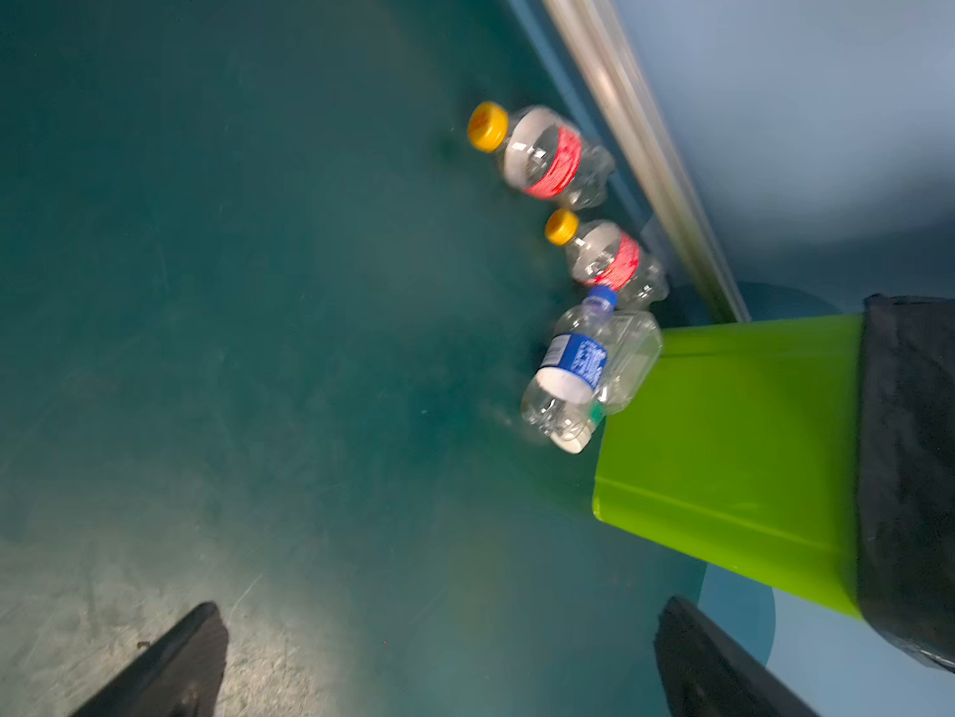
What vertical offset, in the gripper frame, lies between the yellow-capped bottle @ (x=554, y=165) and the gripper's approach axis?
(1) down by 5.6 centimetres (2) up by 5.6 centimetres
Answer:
2
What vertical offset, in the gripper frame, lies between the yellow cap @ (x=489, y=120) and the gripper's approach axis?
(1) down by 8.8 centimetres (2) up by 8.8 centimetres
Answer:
2
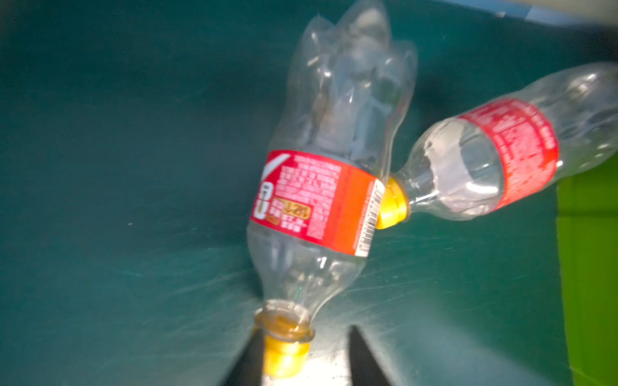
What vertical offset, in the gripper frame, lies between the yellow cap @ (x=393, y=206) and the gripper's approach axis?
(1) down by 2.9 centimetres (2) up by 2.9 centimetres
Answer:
2
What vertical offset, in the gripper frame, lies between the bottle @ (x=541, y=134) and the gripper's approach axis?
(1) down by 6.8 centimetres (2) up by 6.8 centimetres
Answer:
2
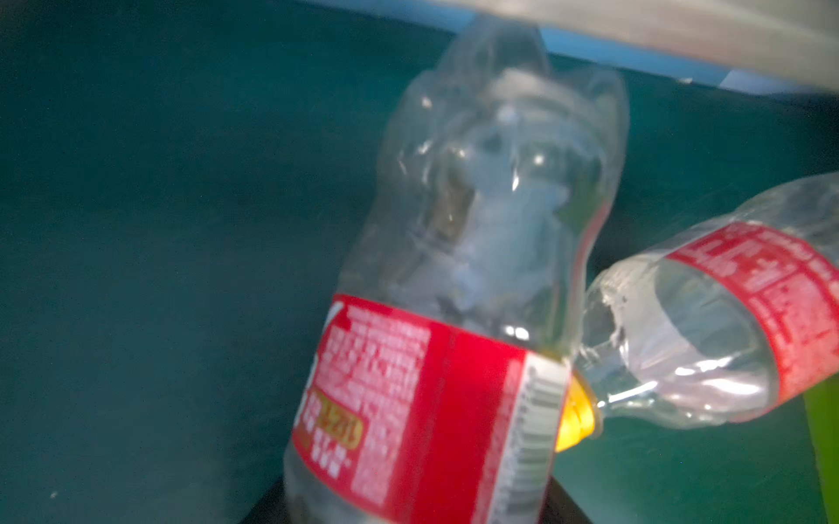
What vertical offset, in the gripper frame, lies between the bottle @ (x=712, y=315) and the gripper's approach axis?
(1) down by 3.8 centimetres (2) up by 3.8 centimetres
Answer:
2
